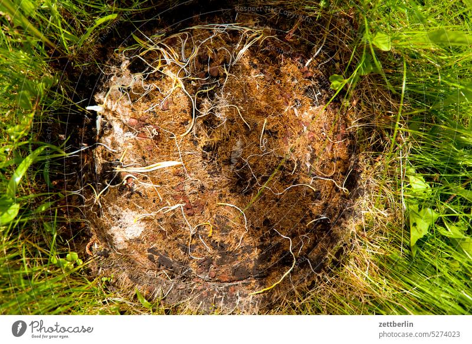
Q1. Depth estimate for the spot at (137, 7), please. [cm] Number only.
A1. 40.7

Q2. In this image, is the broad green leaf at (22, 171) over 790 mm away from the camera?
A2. no

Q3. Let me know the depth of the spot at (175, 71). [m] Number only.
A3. 0.425

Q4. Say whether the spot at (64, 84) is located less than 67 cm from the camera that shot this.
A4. yes

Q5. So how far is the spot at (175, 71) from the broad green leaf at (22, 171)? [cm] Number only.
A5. 22.1

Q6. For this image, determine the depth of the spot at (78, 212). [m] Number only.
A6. 0.420

